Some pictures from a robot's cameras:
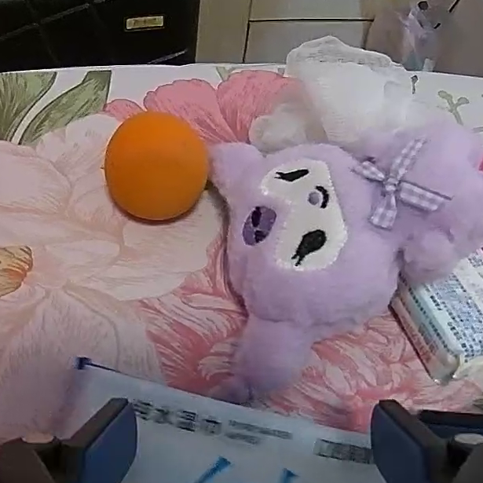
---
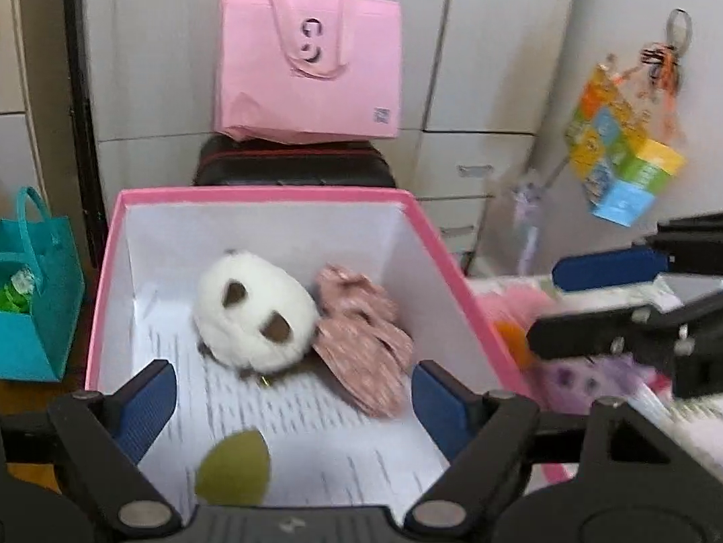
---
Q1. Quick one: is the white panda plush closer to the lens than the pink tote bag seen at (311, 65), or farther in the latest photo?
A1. closer

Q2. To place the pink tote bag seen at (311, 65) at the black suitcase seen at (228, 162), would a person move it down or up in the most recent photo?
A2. down

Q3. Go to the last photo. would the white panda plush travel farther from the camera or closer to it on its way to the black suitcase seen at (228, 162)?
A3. farther

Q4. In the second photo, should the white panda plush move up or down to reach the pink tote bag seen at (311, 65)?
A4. up

